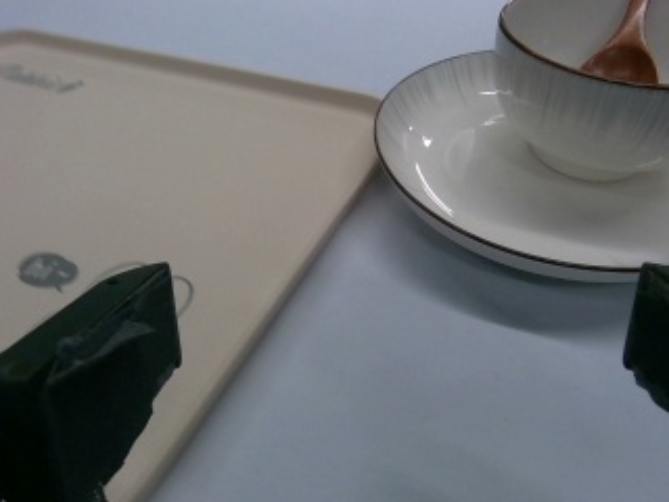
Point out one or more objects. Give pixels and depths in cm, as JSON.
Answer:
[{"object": "bowl", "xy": [628, 116], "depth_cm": 16.4}, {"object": "plate", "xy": [463, 197], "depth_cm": 22.3}]

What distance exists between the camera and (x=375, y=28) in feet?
1.279

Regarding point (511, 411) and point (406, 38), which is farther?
point (406, 38)

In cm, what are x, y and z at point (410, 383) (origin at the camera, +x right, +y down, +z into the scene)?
(2.9, 4.9, 16.7)

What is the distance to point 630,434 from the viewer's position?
0.148 meters

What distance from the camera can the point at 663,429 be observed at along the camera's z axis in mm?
148

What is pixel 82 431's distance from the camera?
6.3 cm

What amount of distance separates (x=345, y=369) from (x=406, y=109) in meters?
0.152

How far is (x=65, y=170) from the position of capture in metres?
0.272

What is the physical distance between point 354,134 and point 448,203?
0.084 metres

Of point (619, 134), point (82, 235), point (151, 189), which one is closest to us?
point (619, 134)

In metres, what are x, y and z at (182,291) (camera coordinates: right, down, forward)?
(-0.066, 0.018, 0.202)

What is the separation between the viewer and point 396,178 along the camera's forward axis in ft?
0.642

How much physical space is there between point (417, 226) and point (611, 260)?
3.40 inches

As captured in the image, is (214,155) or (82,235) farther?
(214,155)

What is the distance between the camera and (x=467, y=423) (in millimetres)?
155

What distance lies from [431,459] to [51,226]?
0.214 m

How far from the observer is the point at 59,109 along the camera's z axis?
1.058ft
